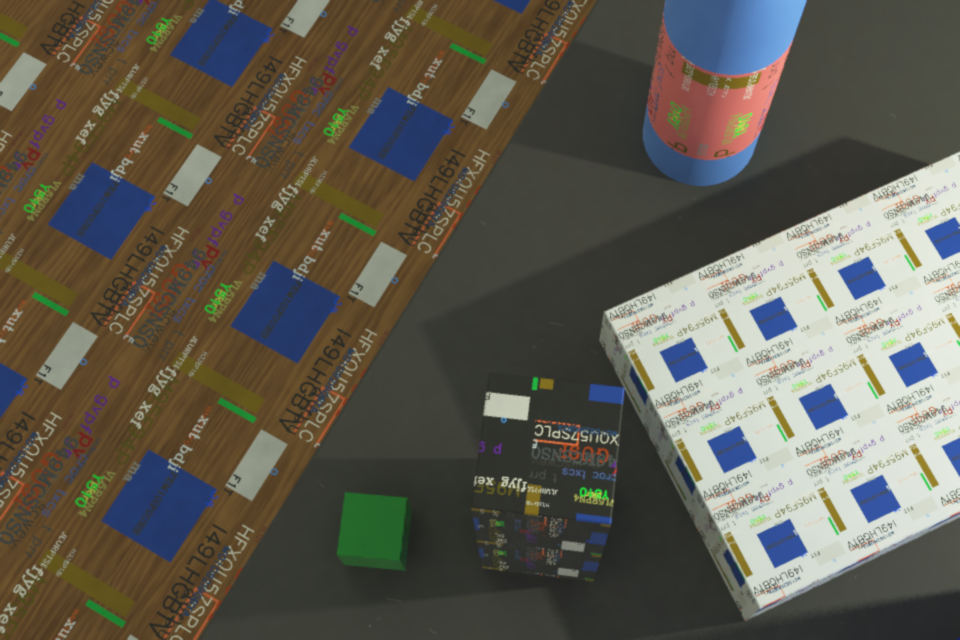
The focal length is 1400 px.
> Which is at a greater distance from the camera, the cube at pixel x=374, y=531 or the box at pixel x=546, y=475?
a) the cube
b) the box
a) the cube
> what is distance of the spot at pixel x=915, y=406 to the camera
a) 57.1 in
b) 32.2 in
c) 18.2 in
b) 32.2 in
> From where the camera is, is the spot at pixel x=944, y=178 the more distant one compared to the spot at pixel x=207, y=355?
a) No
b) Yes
a) No
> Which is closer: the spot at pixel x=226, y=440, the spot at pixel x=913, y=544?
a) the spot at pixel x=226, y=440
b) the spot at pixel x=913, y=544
b) the spot at pixel x=913, y=544
